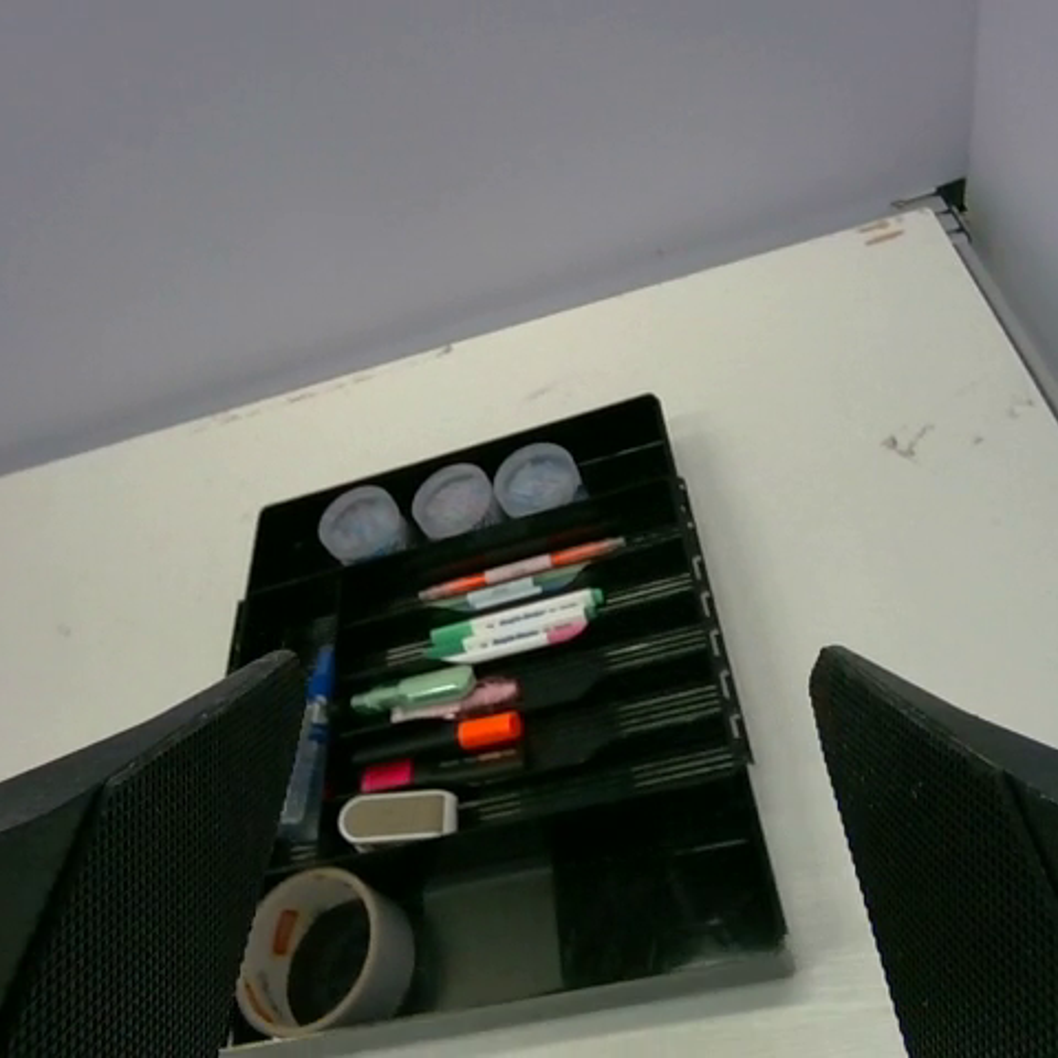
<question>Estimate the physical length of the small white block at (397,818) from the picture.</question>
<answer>approximately 68 millimetres</answer>
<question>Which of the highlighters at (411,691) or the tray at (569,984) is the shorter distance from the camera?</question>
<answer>the tray</answer>
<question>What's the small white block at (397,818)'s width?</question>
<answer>approximately 30 millimetres</answer>
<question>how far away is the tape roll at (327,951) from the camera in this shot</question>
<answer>approximately 499 millimetres</answer>
